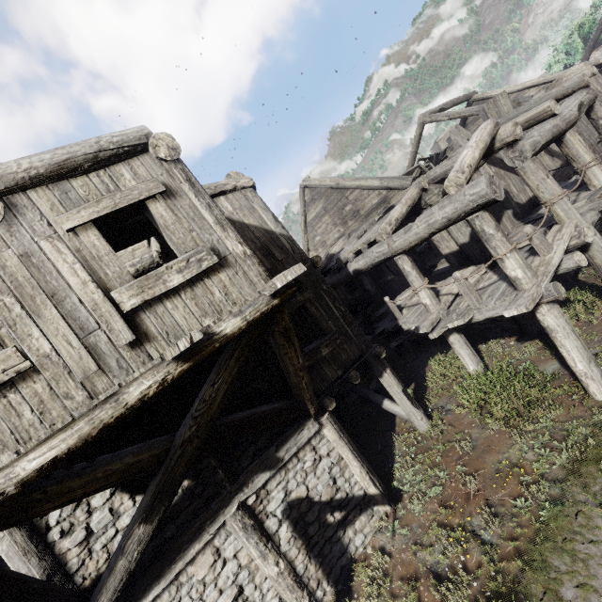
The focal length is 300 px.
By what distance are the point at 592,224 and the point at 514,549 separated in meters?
6.75

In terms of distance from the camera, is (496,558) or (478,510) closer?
(496,558)

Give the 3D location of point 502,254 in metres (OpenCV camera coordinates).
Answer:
(3.99, -0.92, 5.95)

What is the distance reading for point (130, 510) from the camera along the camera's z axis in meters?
5.03

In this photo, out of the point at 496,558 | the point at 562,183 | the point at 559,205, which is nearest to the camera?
the point at 496,558

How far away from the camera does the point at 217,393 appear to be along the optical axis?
4453mm

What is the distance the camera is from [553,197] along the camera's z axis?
675cm

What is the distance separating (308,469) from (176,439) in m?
3.10

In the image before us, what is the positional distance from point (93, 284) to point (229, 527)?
486 cm

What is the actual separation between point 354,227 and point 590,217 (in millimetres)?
7099

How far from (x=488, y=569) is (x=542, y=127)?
9.36 m

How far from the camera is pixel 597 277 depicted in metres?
9.20

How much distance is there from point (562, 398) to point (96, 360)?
861 centimetres

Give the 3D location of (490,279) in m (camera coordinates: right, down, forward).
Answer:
(4.88, -0.54, 7.74)

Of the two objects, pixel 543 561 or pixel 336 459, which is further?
pixel 336 459

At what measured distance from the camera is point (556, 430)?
234 inches

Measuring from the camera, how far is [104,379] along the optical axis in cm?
347

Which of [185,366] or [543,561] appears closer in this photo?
[185,366]

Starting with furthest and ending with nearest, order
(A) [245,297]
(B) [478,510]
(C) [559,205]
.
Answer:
(C) [559,205], (B) [478,510], (A) [245,297]

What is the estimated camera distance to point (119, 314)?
12.1 ft

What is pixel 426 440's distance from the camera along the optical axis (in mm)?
7836

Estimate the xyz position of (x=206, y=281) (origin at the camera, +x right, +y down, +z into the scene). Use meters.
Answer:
(-1.32, -0.27, 4.20)

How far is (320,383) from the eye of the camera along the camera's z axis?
704 cm
